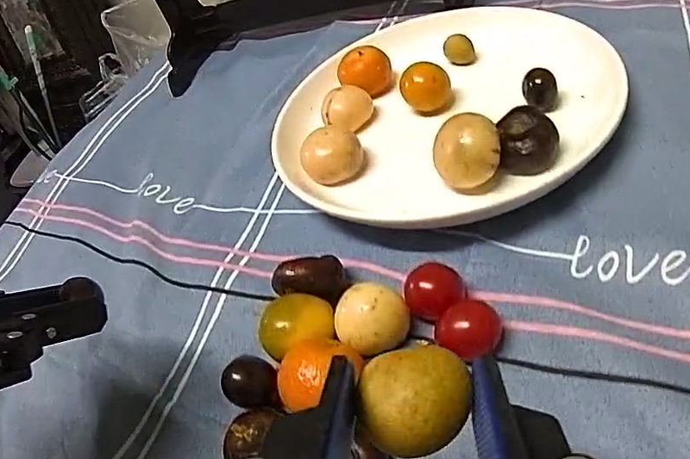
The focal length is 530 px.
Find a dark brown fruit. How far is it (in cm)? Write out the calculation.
Position in the image: (526, 131)
Edges: (500, 143), (559, 137)
Span in pixels = √((559 - 500)² + (143 - 137)²) = 59 px
True span ≈ 3.7 cm
Depth = focal length · true span / span in pixels = 530 · 3.7 / 59 = 33.2 cm
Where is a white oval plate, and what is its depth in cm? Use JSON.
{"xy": [397, 189], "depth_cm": 34.4}
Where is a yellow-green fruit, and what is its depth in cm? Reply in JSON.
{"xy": [416, 391], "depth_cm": 11.1}
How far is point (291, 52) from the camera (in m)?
0.540
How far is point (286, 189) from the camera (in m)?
0.383
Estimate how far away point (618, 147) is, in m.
0.317
